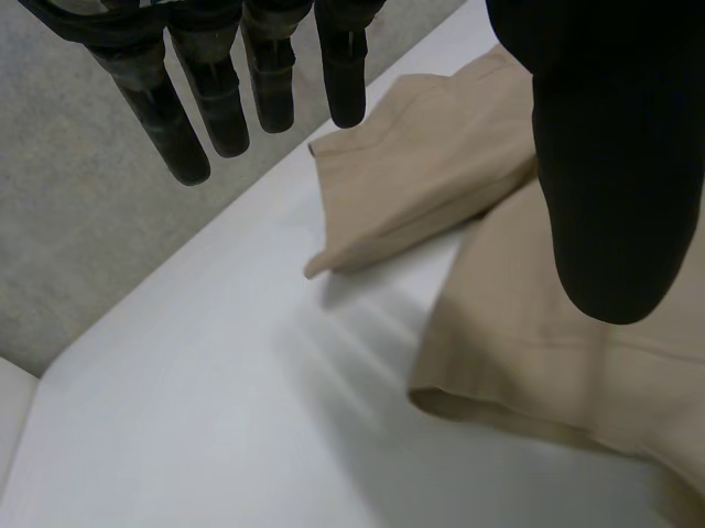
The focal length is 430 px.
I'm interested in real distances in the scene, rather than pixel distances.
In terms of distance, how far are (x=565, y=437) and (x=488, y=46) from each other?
513 millimetres

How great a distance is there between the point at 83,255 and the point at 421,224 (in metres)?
0.548

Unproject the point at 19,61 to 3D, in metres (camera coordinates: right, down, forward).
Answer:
(-0.416, -0.258, 0.534)

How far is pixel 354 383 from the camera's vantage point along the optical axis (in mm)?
264

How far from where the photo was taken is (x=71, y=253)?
0.622 metres

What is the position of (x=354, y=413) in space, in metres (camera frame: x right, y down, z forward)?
(0.000, 0.083, 0.247)

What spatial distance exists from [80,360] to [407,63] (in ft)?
2.162

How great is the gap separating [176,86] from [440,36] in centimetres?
42.5

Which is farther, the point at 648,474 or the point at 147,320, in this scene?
the point at 147,320

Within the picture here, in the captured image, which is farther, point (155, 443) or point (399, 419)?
point (155, 443)

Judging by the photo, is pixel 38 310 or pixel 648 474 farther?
pixel 38 310

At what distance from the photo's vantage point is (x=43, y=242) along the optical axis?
1.978 feet

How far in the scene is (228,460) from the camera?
0.276 metres

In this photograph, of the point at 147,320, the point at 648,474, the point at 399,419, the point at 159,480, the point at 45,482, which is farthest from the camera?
the point at 147,320

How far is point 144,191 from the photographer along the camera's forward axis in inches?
25.31

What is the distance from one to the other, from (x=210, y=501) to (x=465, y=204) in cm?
25.1

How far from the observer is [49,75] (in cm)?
55.1

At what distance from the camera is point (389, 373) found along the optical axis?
25.4 centimetres

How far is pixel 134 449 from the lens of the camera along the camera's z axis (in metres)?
0.347

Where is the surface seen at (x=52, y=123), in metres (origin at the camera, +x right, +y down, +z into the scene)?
(-0.399, -0.191, 0.567)

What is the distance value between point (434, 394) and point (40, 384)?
631 millimetres

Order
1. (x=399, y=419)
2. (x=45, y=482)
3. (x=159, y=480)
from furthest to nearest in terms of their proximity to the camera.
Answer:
(x=45, y=482)
(x=159, y=480)
(x=399, y=419)

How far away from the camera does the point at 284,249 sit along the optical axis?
0.458 meters
